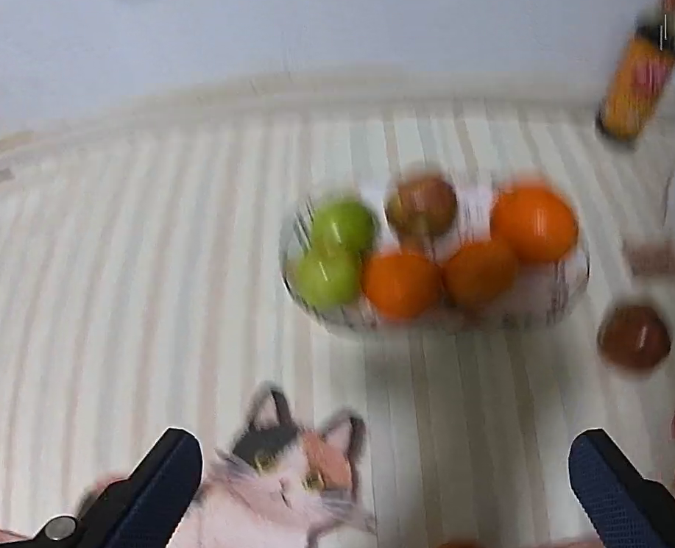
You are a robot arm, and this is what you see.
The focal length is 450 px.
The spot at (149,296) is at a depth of 16.2 in.
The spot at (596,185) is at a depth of 17.6 in.
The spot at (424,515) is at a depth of 11.8 in.
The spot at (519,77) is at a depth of 19.0 in.
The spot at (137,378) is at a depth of 14.6 in.
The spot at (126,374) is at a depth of 14.7 in.
